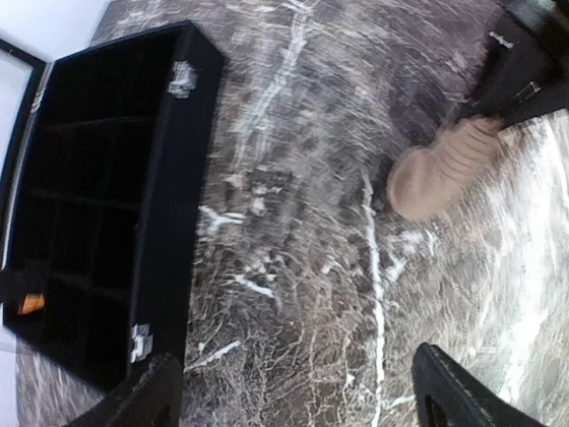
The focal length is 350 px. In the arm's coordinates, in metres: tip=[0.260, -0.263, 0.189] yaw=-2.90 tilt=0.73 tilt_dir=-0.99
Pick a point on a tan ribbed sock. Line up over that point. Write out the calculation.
Tan ribbed sock: pixel (431, 177)
Where the gripper would land: (364, 308)
Offset right in the picture ≈ 0.054 m
Offset up in the picture ≈ 0.086 m
Picture right, in the arm's axes = (cos(yaw), sin(yaw)) = (cos(-2.90), sin(-2.90)) = (-0.971, -0.239)
Picture up, in the arm's axes = (-sin(yaw), cos(yaw)) = (0.239, -0.971)
Move = offset right · picture right + offset up · picture up = 0.054 · (-0.971, -0.239) + 0.086 · (0.239, -0.971) = (-0.032, -0.096) m
New position = tip + move = (0.260, -0.263) + (-0.032, -0.096) = (0.228, -0.359) m
Length of the move = √((-0.032)² + (-0.096)²) = 0.101 m
Lined up already (within 0.02 m)? 0.101 ≥ 0.02, so no
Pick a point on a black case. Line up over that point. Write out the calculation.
Black case: pixel (123, 121)
Where the gripper would land: (364, 308)
Offset right in the picture ≈ -0.216 m
Offset up in the picture ≈ 0.175 m
Picture right, in the arm's axes = (cos(yaw), sin(yaw)) = (cos(-2.90), sin(-2.90)) = (-0.971, -0.239)
Picture up, in the arm's axes = (-sin(yaw), cos(yaw)) = (0.239, -0.971)
Move = offset right · picture right + offset up · picture up = -0.216 · (-0.971, -0.239) + 0.175 · (0.239, -0.971) = (0.252, -0.118) m
New position = tip + move = (0.260, -0.263) + (0.252, -0.118) = (0.512, -0.381) m
Length of the move = √(0.252² + (-0.118)²) = 0.278 m
Lined up already (within 0.02 m)? 0.278 ≥ 0.02, so no
